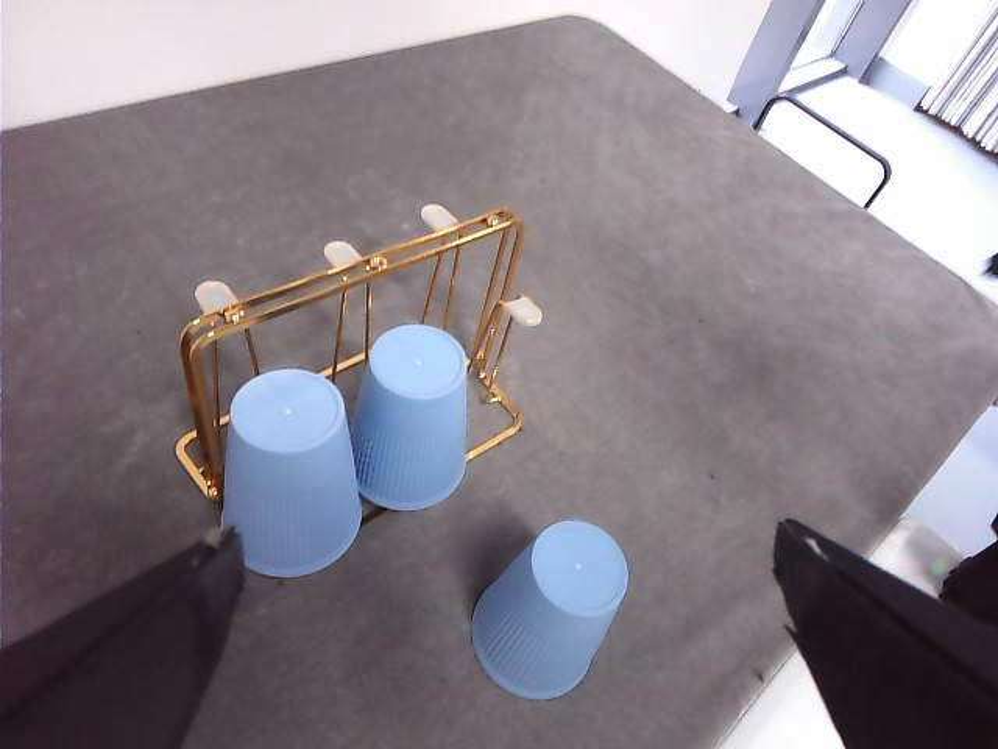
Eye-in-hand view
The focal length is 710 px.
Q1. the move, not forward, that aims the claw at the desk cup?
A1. Move 19 millimeters to the right and 177 millimeters down.

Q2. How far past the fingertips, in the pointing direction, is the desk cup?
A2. The desk cup is 204 millimeters ahead.

